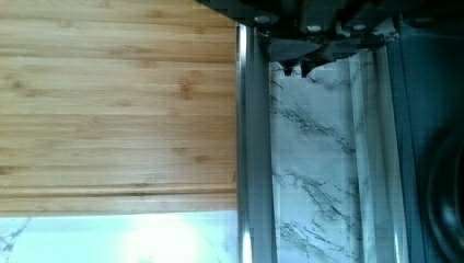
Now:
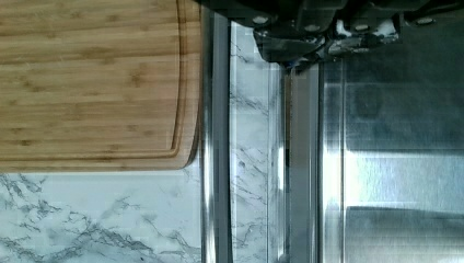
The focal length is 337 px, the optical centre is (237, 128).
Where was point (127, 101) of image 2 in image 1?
[173, 116]
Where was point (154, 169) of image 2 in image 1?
[209, 209]
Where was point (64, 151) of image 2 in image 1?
[67, 184]
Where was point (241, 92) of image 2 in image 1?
[310, 115]
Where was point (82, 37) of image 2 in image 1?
[112, 32]
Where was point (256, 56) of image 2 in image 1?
[324, 76]
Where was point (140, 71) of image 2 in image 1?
[192, 80]
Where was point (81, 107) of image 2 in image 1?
[103, 122]
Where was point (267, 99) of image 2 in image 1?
[341, 124]
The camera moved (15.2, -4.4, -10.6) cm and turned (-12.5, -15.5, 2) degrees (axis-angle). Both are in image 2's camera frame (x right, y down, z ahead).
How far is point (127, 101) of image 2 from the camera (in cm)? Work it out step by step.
Same point in image 1: (173, 116)
Lens distortion: small
Corrected for the turn = (173, 116) rotated by (12.5, 15.5, -2) degrees = (263, 42)
Disparity in x = 263 - 127 = 136 px
Pixels from centre = 263 - 237 = 26 px
Depth = (focal length * move right - pixels from centre * move ahead) / disparity = (337 * 15.2 - 26 * (-10.6)) / 136 = (5122.4 - (-275.6)) / 136 = 5398 / 136 = 39.7 cm
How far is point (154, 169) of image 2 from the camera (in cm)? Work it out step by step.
Same point in image 1: (209, 209)
Lens distortion: small
Corrected for the turn = (209, 209) rotated by (12.5, 15.5, -2) degrees = (302, 134)
Disparity in x = 302 - 154 = 148 px
Pixels from centre = 302 - 237 = 65 px
Depth = (focal length * move right - pixels from centre * move ahead) / disparity = (337 * 15.2 - 65 * (-10.6)) / 148 = (5122.4 - (-689)) / 148 = 5811.4 / 148 = 39.3 cm
